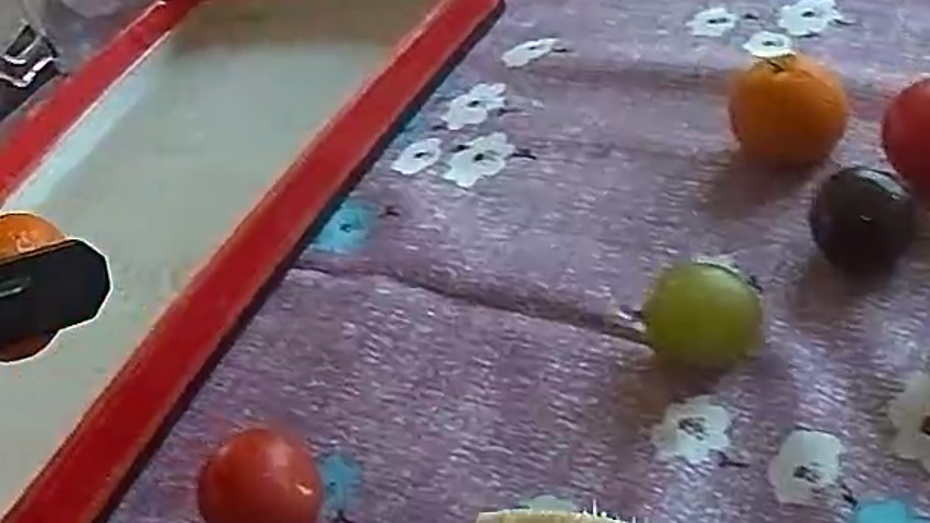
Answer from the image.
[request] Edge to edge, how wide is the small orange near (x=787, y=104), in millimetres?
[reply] Somewhere near 35 millimetres.
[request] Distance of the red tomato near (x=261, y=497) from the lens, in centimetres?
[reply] 21.4 centimetres, roughly.
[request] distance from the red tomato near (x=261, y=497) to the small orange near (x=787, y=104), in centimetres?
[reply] I'd say 17.7 centimetres.
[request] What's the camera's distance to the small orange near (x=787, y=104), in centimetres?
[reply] 25.7 centimetres.
